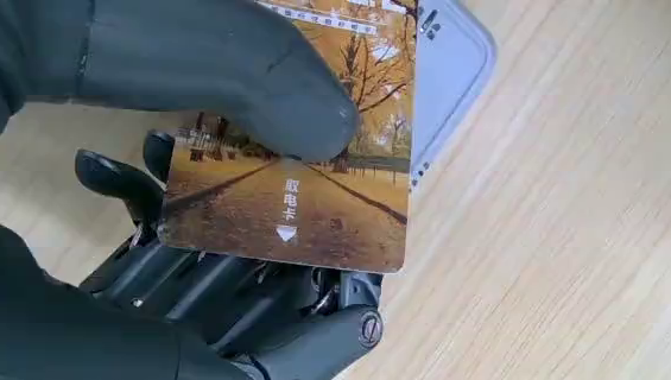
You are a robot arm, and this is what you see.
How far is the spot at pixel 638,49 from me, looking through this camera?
I'd estimate 24 cm.
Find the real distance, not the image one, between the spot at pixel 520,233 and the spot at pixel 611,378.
Estimated: 12 cm.
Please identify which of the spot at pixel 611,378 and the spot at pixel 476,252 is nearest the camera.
I'd say the spot at pixel 476,252.
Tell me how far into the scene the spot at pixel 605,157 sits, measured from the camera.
25 cm.
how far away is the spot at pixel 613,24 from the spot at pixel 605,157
They're about 6 cm apart.
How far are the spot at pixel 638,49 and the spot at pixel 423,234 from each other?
Looks like 14 cm.
